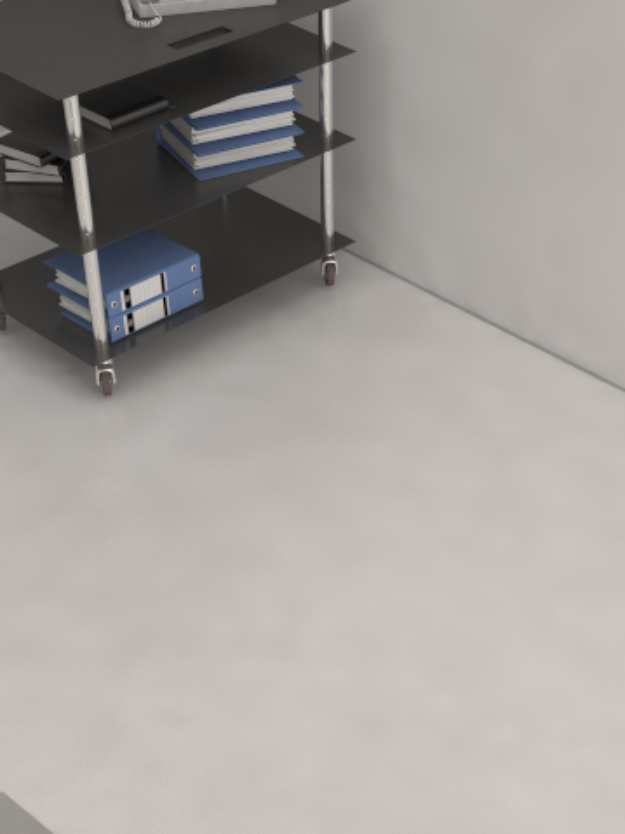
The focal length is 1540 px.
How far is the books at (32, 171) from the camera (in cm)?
413.1
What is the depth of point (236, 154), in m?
4.237
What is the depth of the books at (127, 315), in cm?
424.6
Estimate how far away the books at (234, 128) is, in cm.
422.7
